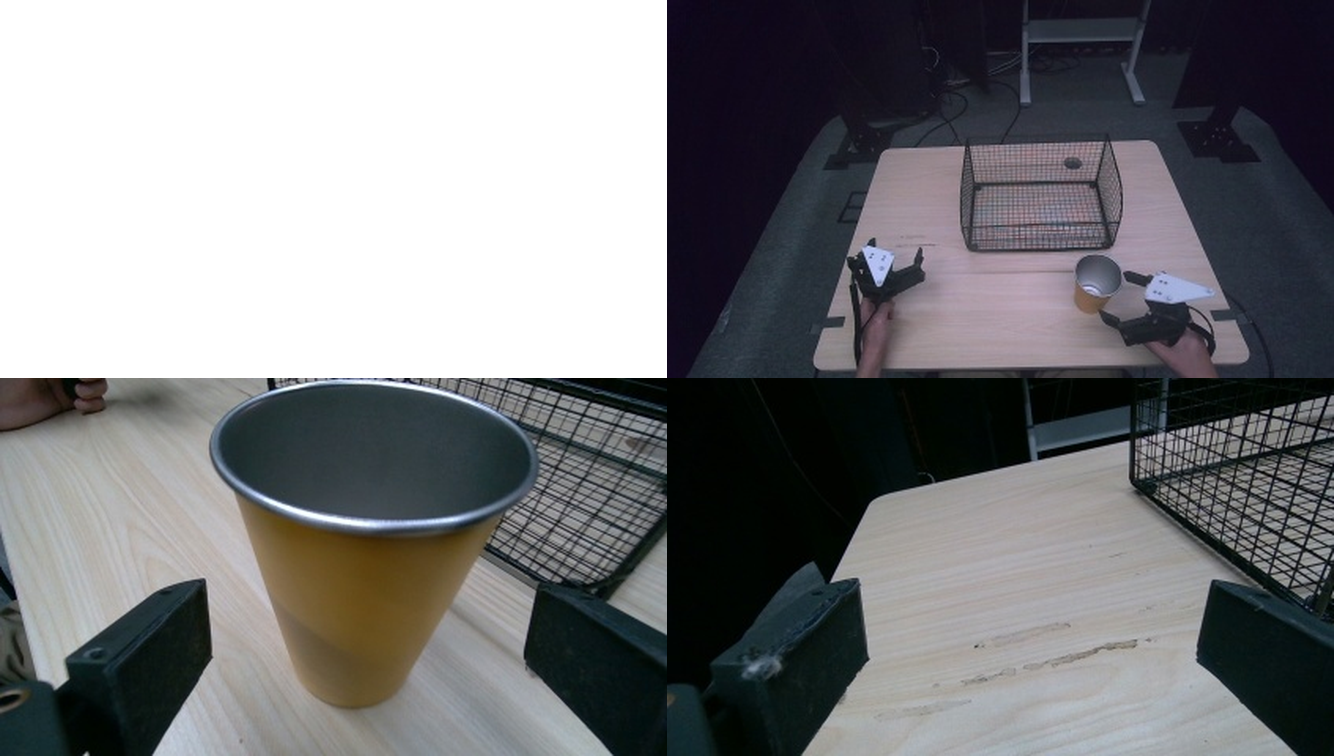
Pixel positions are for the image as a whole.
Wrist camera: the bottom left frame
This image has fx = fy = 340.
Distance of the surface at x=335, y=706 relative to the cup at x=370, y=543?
approximately 106 millimeters
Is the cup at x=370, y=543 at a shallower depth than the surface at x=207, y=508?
yes
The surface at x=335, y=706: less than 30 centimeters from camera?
yes
